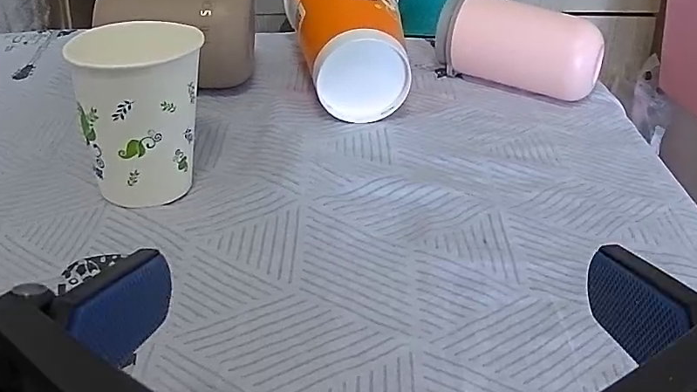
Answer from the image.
Which edge of the photo, right or left, is the pink cup at (x=522, y=43) nearer to?
a) left
b) right
b

Suppose the pink cup at (x=522, y=43) is centered in the frame; which way should the camera turn to center the orange paper cup at (x=352, y=40) instead, right or left?
a) right
b) left
b

